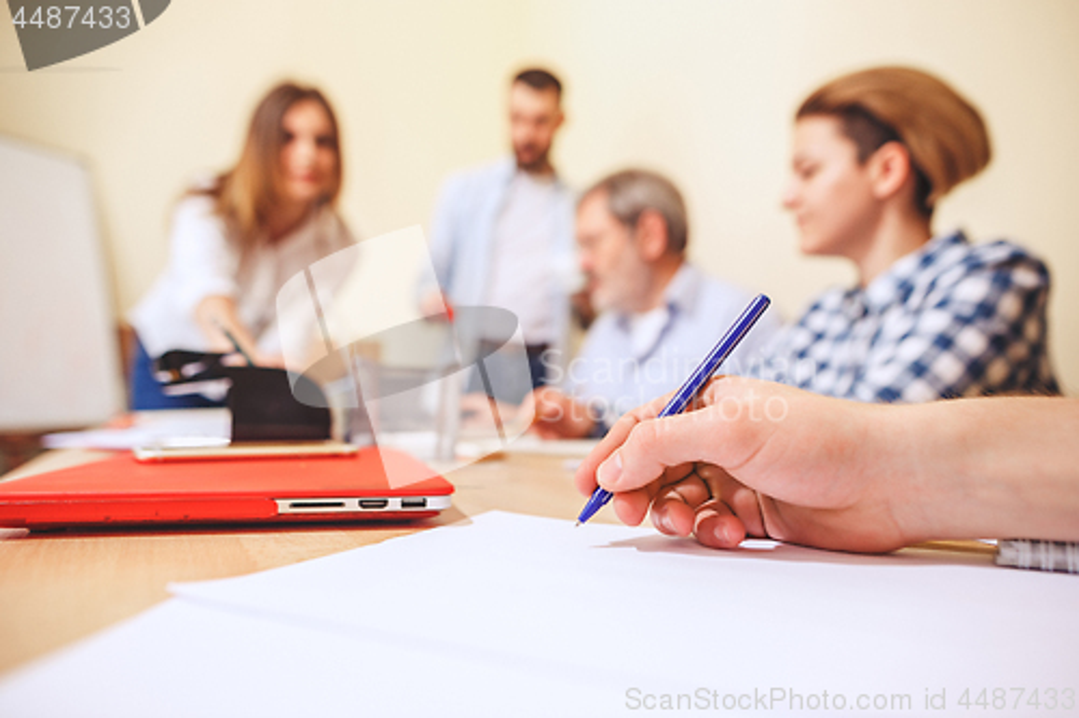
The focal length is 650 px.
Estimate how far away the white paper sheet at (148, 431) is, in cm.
88.3
